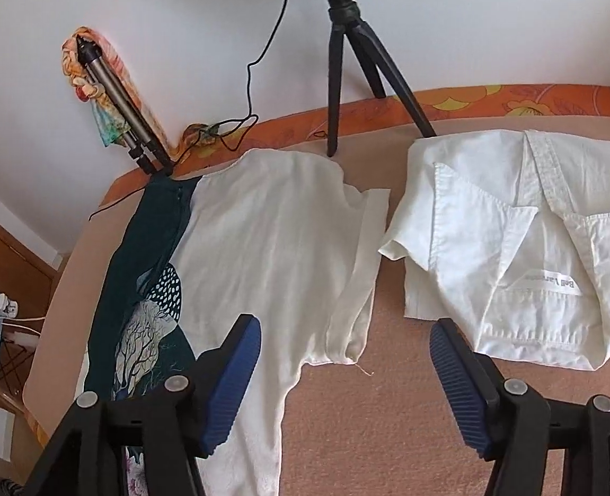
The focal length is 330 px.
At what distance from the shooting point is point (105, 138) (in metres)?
0.512

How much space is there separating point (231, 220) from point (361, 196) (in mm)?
149

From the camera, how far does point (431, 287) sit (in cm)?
23.6

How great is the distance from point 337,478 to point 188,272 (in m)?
0.263

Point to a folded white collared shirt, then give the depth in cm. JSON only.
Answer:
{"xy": [540, 254], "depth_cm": 20.0}

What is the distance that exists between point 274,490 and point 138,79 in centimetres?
62.4

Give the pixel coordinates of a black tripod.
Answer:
(339,79)

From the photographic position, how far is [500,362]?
0.187 metres

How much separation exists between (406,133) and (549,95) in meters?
0.234

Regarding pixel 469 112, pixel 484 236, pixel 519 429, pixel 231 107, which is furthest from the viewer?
pixel 231 107

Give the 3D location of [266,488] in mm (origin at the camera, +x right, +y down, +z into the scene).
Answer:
(-36, 184, 201)

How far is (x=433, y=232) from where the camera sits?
8.85 inches

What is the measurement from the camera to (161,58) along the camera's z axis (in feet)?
1.456

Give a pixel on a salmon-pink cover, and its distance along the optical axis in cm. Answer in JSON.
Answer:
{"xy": [445, 450], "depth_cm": 17.5}

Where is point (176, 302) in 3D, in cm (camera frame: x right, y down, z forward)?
(-14.3, 6.1, 34.1)

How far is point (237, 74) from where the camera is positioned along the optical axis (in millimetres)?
467

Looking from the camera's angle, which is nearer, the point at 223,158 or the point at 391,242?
the point at 391,242

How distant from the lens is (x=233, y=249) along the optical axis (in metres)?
0.339

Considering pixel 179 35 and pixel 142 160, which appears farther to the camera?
pixel 142 160

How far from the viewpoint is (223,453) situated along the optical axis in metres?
0.227
